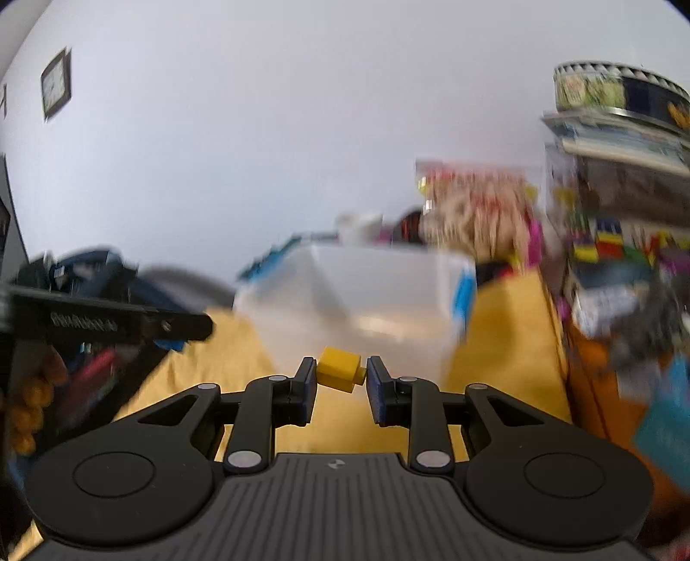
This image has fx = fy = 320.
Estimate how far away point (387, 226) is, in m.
0.747
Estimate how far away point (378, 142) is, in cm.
65.7
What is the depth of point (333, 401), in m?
0.409
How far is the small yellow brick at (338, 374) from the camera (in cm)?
13.9
